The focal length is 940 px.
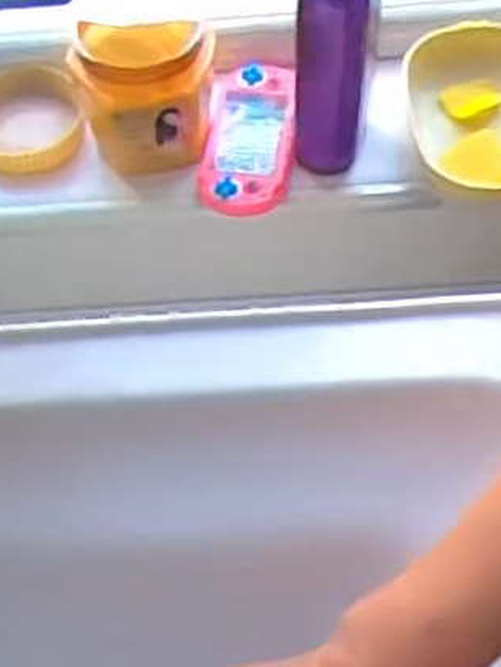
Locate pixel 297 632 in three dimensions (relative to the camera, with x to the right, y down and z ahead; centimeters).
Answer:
(2.6, 16.2, 49.6)

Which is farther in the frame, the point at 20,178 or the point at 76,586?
the point at 20,178

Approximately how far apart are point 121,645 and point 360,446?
168 mm

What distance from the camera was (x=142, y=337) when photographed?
49.8 cm

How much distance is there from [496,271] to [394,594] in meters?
0.46

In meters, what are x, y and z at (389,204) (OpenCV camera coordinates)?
(0.101, -0.092, 0.716)

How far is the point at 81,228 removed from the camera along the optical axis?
71.5cm

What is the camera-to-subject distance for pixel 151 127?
67.5cm

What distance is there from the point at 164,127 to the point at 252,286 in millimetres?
160

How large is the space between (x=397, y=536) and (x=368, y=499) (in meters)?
0.03

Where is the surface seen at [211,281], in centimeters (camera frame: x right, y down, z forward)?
(-3.2, -4.1, 77.7)

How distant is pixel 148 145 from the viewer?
691 mm

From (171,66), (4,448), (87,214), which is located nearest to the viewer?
(4,448)

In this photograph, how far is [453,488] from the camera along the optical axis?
1.598 feet

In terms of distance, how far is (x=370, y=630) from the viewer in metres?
0.37

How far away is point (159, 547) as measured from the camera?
491mm

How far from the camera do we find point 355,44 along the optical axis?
0.65 meters

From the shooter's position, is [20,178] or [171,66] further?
[20,178]

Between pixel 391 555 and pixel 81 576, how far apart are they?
0.17m

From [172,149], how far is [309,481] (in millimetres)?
305

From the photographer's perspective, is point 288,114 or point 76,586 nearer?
point 76,586

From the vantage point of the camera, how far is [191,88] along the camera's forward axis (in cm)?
65.4

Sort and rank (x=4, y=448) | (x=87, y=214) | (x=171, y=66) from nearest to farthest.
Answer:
(x=4, y=448), (x=171, y=66), (x=87, y=214)
